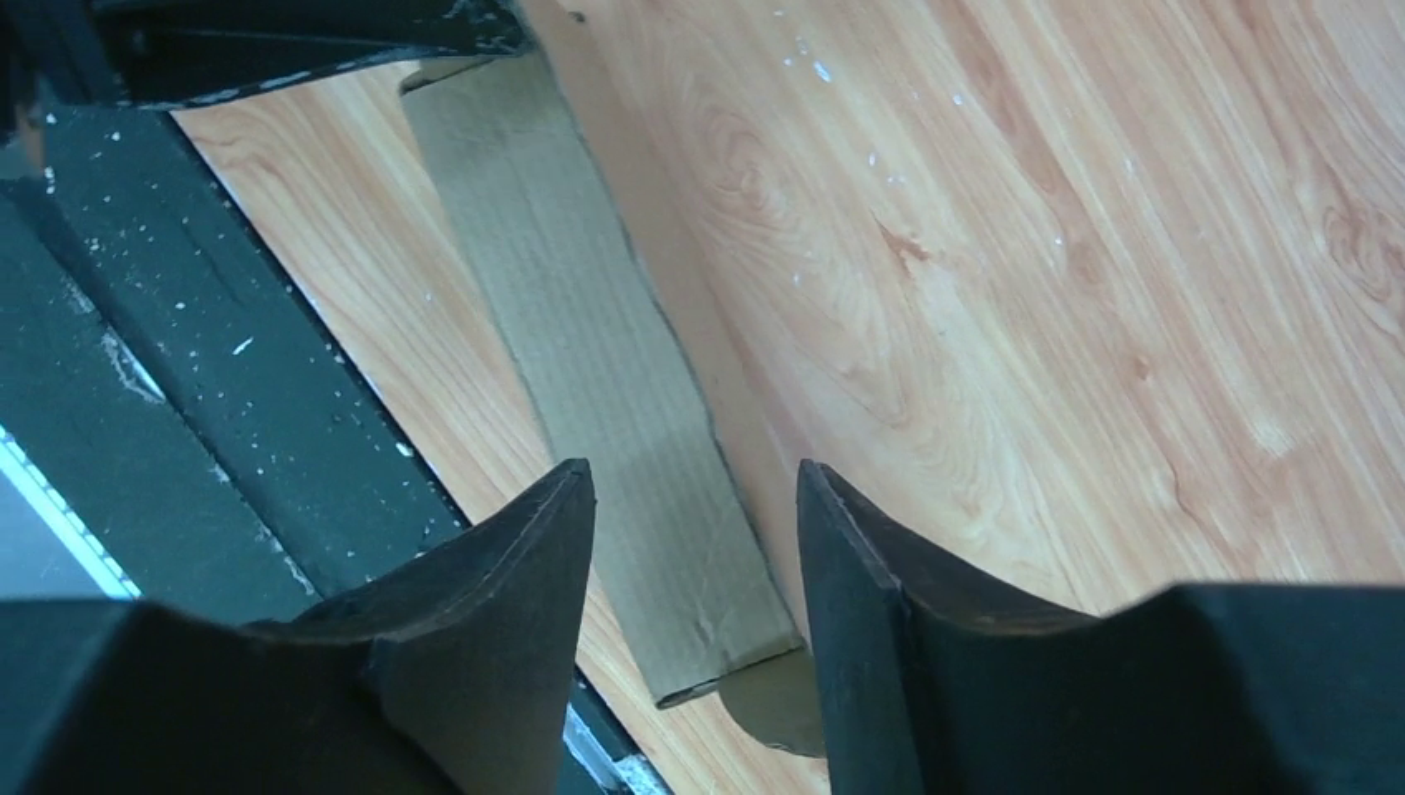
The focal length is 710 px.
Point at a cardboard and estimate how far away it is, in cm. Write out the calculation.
Position in the image: (587, 335)
Edge pixels: (532, 397), (673, 338)
Size in pixels = √((673 - 532)² + (397 - 338)²) = 153 px
Physical size ≈ 4.0 cm
Distance = focal length × physical size / size in pixels = 710 × 4.0 / 153 = 18.6 cm
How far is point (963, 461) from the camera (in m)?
0.291
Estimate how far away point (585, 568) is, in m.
0.138
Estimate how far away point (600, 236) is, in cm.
18.1
